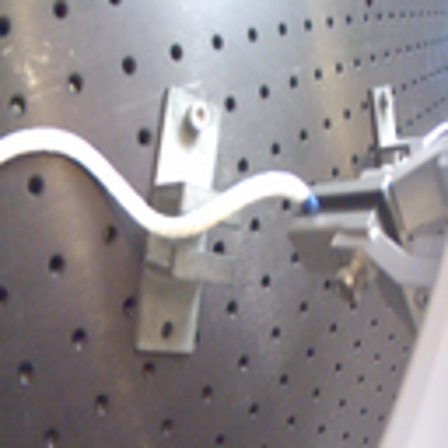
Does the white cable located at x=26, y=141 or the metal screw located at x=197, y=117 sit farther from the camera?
metal screw
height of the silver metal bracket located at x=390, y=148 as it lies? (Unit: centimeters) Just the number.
2.8
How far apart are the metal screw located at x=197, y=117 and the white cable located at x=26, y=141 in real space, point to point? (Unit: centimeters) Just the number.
7.8
